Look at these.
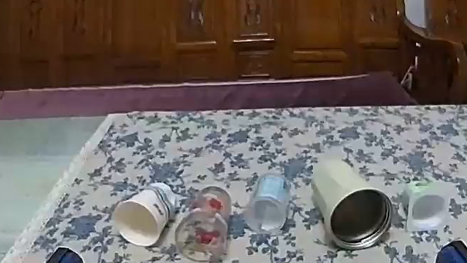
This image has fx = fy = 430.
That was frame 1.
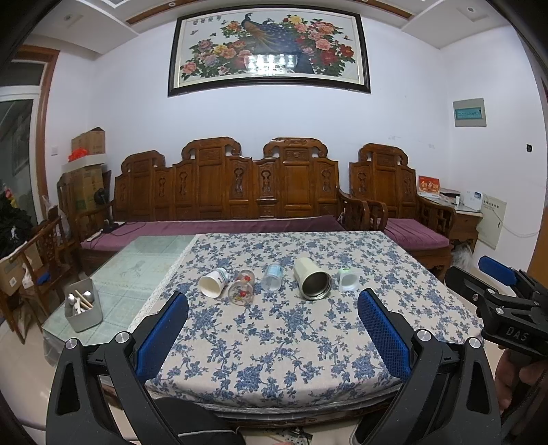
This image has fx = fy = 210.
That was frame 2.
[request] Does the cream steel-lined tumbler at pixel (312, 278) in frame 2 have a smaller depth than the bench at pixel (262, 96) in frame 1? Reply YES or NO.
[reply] YES.
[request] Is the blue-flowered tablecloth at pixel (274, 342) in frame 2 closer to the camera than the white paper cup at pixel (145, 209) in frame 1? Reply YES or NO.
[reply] YES.
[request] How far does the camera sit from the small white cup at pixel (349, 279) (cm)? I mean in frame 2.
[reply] 59.4 cm.
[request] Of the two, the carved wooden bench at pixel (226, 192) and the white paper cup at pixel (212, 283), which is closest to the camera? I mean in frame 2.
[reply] The white paper cup.
